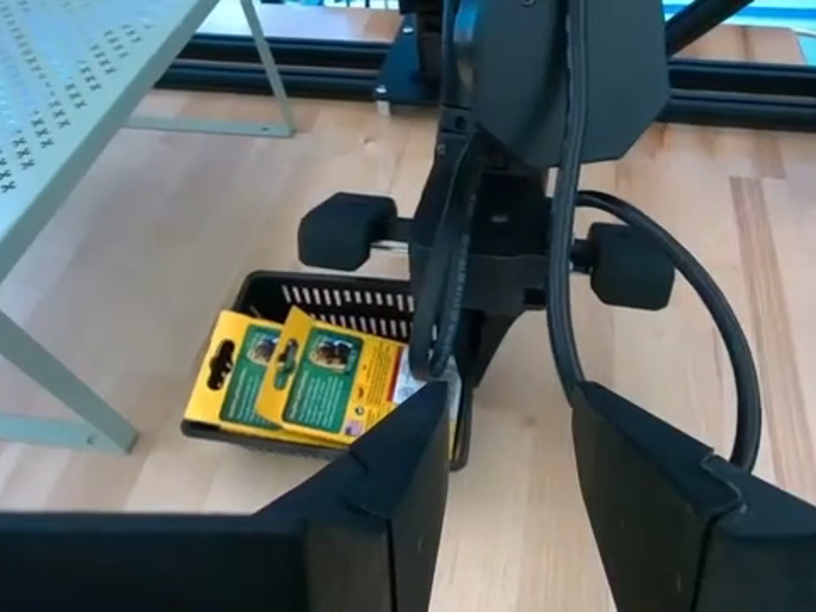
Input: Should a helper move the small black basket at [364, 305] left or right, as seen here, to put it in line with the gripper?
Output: right
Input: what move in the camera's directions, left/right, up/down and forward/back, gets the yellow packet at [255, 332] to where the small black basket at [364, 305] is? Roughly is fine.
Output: right by 5 centimeters, then up by 1 centimeter, then forward by 4 centimeters
